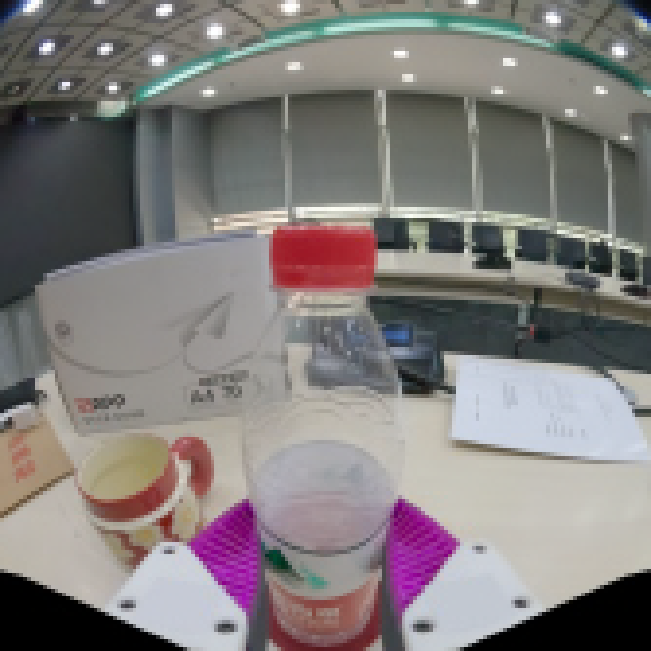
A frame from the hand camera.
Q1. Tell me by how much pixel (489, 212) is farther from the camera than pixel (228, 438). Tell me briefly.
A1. Close to 4.09 meters.

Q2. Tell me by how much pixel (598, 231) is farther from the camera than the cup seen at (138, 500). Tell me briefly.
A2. Close to 3.94 meters.

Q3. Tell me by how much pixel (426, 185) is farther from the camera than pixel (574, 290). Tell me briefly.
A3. Close to 3.25 meters.

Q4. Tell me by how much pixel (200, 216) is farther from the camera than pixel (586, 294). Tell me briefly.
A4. Close to 3.31 meters.

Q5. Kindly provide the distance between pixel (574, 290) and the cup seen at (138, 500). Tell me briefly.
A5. Close to 1.71 meters.

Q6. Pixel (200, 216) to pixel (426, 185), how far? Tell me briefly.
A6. Around 3.28 meters.

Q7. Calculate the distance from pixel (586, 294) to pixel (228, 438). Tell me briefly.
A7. approx 1.62 meters

